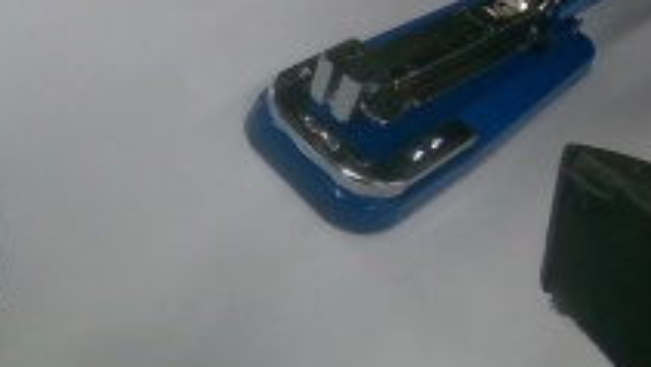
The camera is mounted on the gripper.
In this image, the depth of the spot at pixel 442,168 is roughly 8 inches.
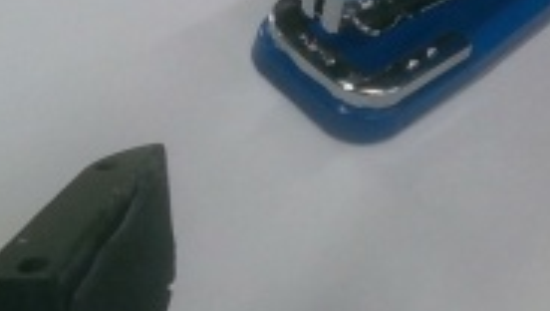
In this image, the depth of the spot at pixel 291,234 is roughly 7 inches.
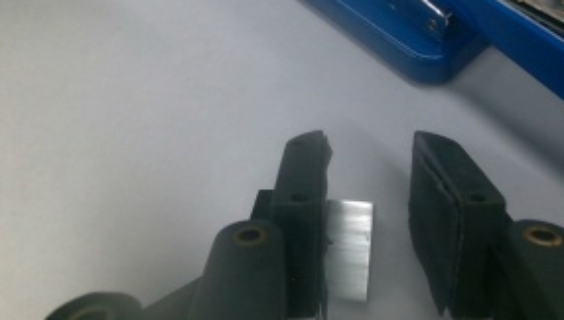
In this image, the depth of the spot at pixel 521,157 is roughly 4 inches.
